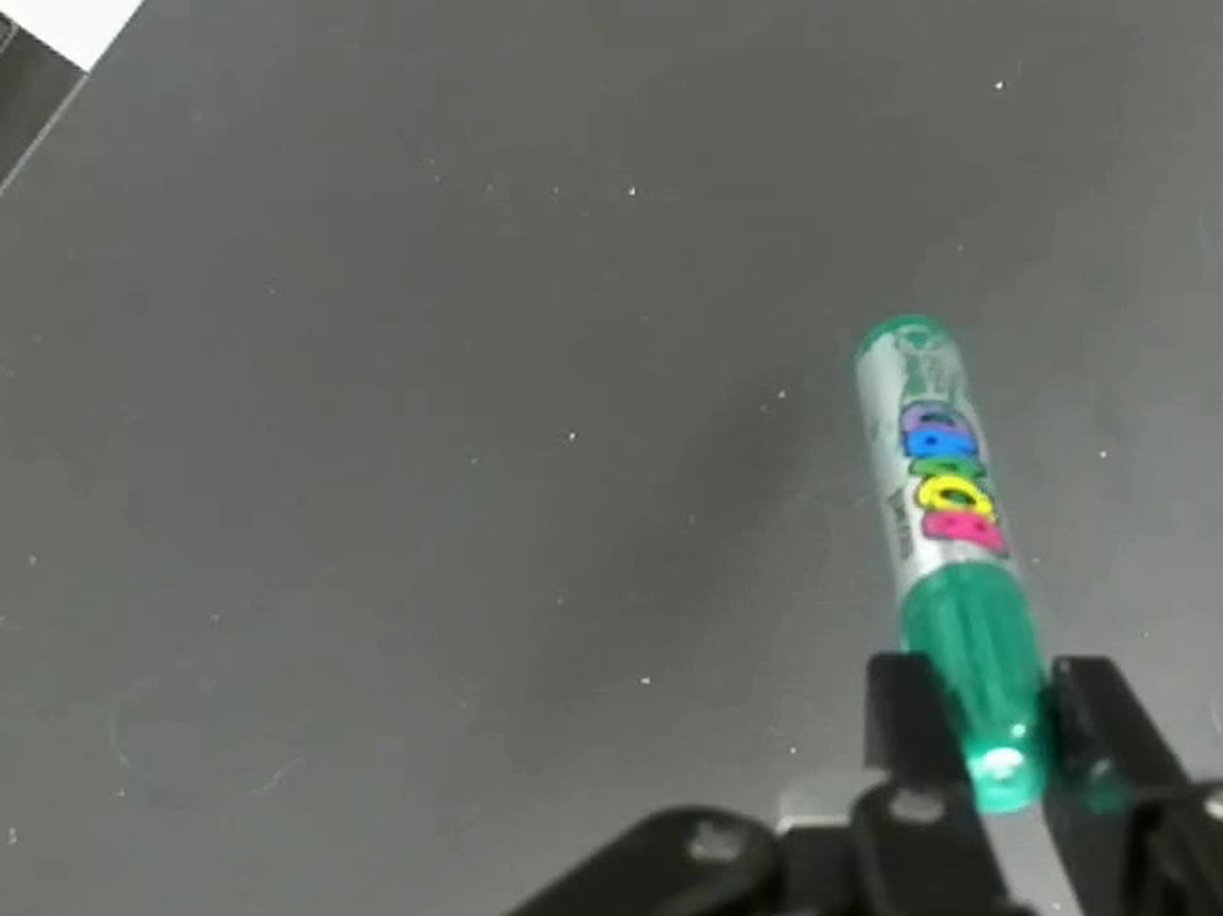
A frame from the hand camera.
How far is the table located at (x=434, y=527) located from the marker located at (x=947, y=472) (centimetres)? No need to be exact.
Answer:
about 20 centimetres
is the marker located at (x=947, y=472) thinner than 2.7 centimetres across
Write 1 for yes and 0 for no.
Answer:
1
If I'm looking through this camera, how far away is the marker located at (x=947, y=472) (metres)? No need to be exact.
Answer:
about 0.20 metres
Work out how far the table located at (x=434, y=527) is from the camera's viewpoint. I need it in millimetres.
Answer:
about 367 millimetres
